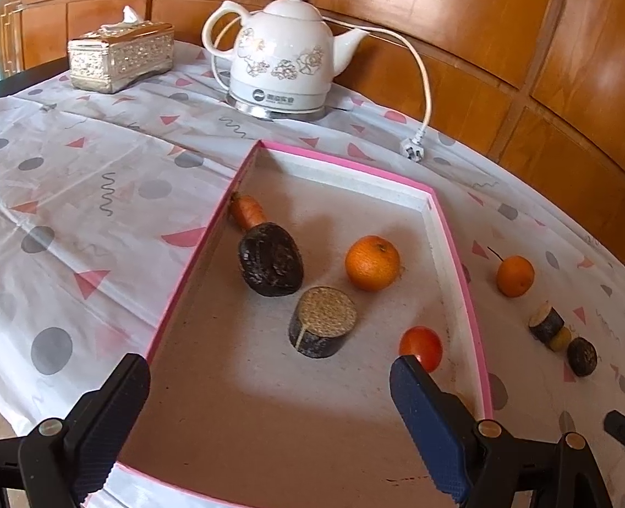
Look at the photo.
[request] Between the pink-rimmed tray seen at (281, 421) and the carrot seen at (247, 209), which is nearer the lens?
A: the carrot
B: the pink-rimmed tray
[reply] B
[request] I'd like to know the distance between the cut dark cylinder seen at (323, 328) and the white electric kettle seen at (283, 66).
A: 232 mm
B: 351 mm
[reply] B
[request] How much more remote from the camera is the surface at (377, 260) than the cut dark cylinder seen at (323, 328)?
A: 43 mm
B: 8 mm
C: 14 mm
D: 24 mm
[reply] A
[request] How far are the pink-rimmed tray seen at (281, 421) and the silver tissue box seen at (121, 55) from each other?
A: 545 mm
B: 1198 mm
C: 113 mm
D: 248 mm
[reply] A
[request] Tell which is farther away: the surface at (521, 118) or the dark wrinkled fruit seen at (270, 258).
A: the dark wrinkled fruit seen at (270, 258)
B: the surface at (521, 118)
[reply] B
